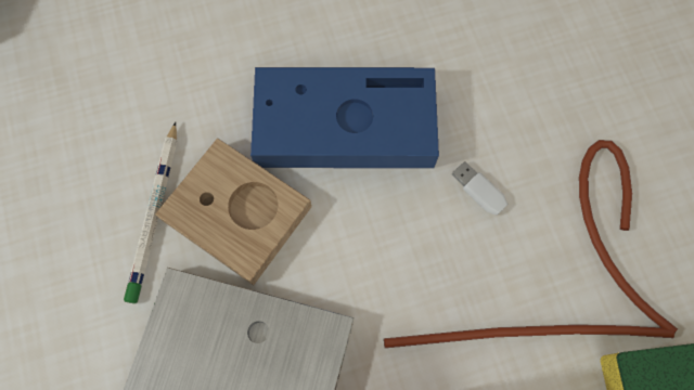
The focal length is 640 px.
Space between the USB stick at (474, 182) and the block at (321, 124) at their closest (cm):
1.2 centimetres
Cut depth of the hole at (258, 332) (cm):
0.8 centimetres
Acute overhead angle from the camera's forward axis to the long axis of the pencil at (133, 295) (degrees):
8 degrees
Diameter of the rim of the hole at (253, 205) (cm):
3.1 centimetres
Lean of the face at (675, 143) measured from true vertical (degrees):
90 degrees
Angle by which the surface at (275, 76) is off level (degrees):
0 degrees
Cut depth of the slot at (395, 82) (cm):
1.1 centimetres
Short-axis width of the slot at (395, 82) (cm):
0.7 centimetres
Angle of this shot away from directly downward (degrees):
18 degrees
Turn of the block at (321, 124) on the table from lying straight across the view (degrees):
0 degrees
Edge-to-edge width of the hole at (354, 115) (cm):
2.4 centimetres
